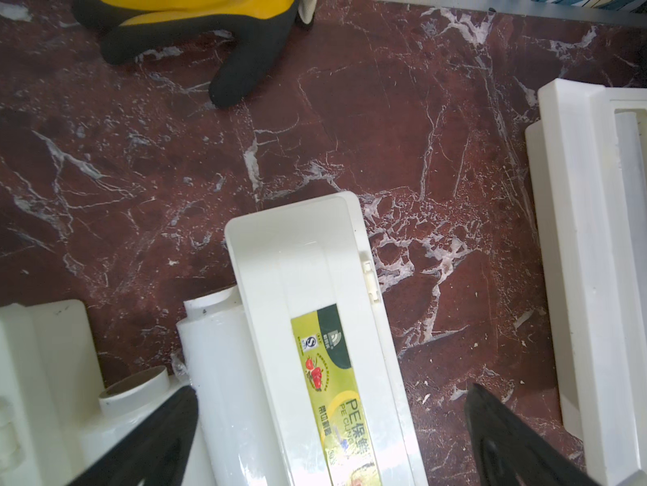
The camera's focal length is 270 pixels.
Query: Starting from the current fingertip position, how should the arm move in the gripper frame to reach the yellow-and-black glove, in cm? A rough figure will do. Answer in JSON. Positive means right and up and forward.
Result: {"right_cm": -15, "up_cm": 13, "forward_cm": 20}
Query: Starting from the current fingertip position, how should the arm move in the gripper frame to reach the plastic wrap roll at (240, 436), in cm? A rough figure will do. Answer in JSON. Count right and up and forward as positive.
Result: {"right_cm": -6, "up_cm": -11, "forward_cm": 5}
